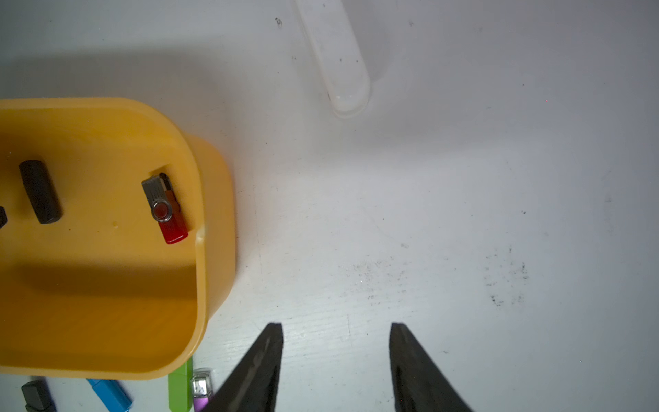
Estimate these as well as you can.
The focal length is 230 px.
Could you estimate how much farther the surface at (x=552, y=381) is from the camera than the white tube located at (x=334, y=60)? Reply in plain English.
Just about 4.9 cm.
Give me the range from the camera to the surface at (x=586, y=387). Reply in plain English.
It's about 19.8 cm away.
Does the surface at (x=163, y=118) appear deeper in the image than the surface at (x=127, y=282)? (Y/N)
N
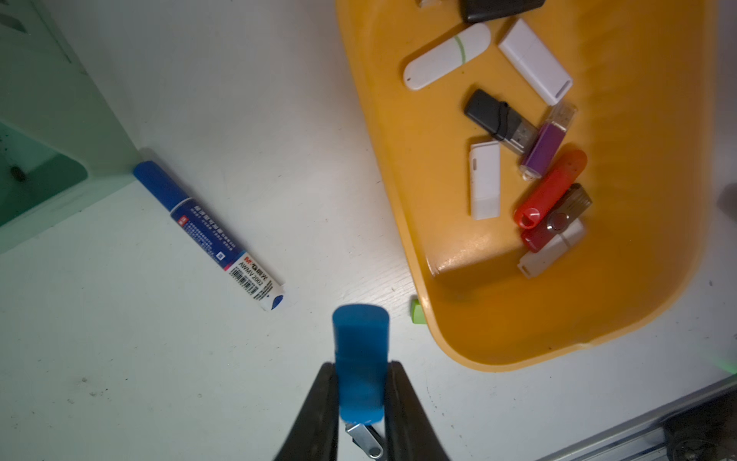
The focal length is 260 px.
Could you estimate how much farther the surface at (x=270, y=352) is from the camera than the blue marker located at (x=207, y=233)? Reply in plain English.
Just about 4.9 cm.
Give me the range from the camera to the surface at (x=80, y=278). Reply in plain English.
It's about 20.3 cm away.
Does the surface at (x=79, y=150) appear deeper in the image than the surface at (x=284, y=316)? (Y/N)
N
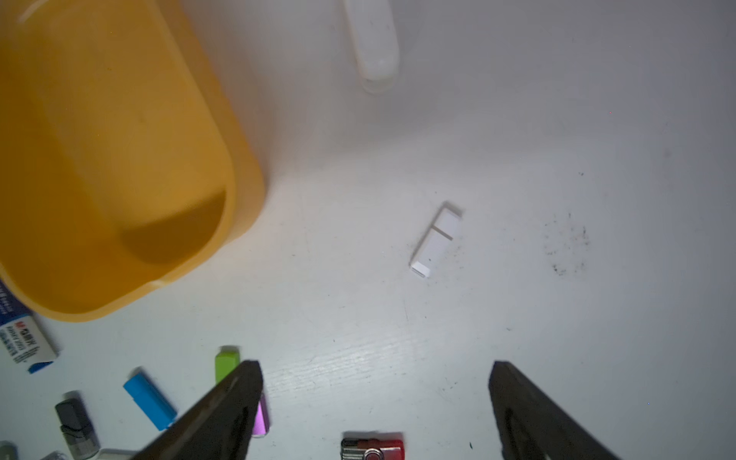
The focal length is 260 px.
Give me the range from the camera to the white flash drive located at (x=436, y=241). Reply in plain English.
It's about 21.1 cm away.
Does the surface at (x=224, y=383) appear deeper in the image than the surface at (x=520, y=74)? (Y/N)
N
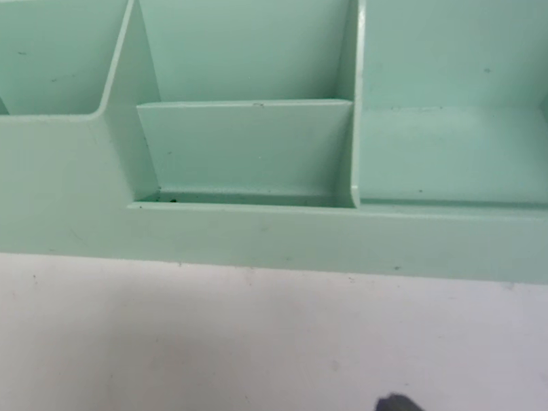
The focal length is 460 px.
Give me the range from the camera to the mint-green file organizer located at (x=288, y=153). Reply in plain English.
It's about 18.2 cm away.
